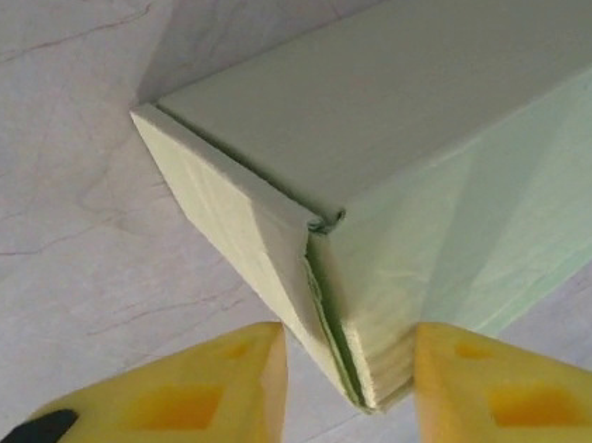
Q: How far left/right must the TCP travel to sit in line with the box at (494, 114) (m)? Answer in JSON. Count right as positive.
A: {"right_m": 0.025}
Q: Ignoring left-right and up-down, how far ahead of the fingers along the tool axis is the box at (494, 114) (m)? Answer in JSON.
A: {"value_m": 0.019}
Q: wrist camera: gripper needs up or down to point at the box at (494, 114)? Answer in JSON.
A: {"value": "up"}
